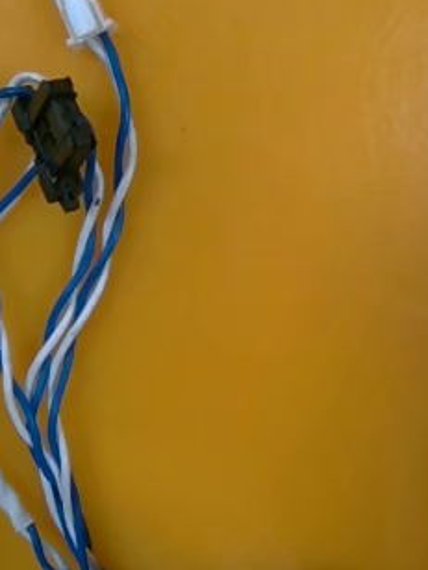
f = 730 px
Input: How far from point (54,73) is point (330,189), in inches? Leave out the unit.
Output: 1.5
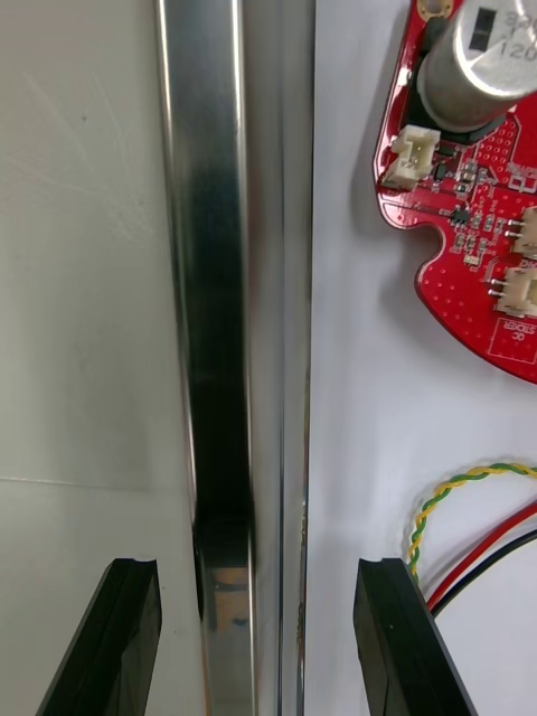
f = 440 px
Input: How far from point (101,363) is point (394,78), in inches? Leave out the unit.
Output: 3.3
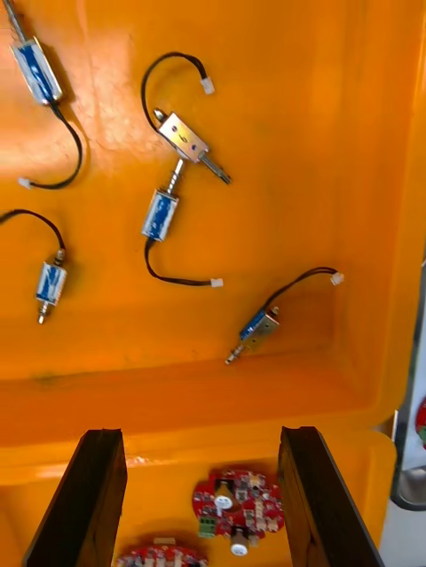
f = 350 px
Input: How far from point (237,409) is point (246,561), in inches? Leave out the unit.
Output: 10.1
